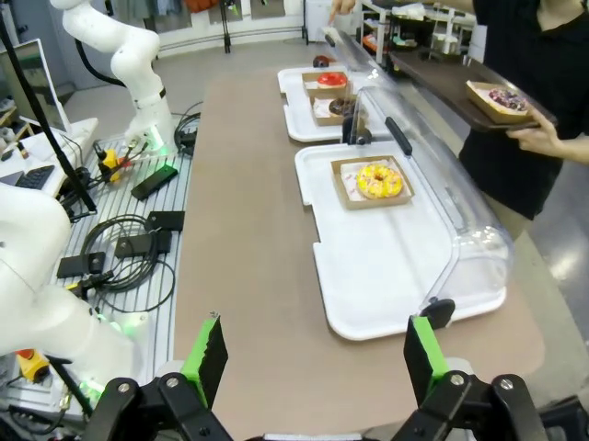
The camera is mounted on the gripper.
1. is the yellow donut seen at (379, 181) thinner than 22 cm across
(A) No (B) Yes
(B) Yes
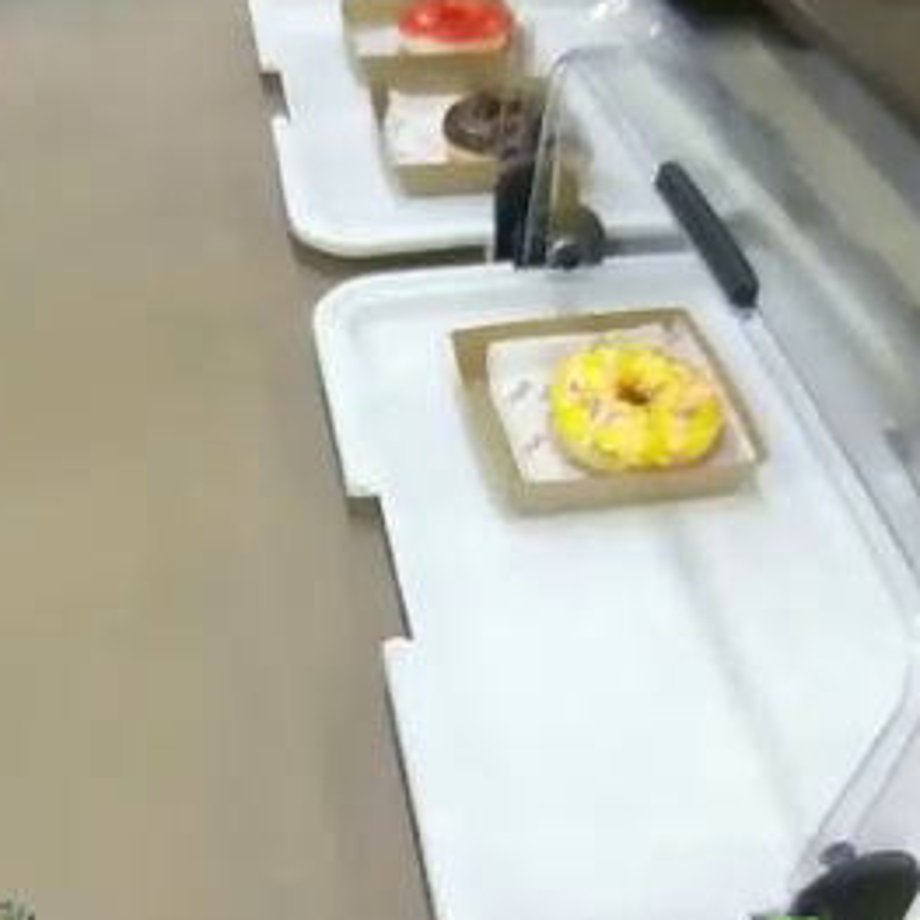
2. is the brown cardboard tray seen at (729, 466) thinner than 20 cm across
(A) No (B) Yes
(B) Yes
